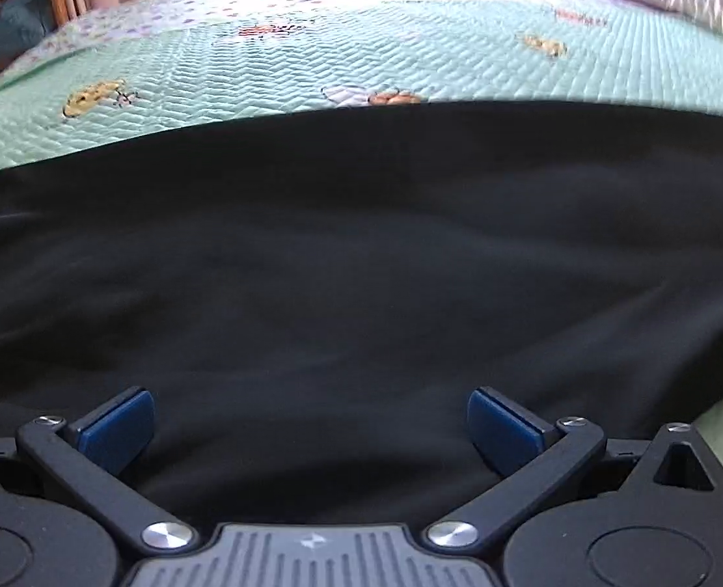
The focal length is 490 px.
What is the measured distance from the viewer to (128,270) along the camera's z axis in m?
0.21

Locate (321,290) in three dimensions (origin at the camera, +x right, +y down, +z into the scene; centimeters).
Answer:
(-1.7, -0.1, 20.8)

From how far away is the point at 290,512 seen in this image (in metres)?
0.14

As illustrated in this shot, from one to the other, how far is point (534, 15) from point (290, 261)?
800 mm

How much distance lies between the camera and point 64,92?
1.685 ft

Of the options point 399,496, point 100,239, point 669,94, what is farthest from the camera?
point 669,94

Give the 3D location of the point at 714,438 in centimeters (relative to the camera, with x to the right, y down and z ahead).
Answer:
(15.3, 6.2, 16.1)

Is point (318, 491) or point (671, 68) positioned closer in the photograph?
point (318, 491)

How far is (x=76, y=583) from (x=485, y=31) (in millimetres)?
744

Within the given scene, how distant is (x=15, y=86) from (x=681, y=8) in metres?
1.49

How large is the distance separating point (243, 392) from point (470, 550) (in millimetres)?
122

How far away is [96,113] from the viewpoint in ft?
1.44

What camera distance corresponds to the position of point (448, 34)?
23.52 inches

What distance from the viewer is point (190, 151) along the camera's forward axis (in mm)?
274

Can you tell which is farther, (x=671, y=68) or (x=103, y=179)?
(x=671, y=68)

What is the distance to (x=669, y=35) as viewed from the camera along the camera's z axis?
2.452ft

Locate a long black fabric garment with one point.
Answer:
(307, 245)

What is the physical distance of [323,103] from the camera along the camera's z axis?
40.4 cm
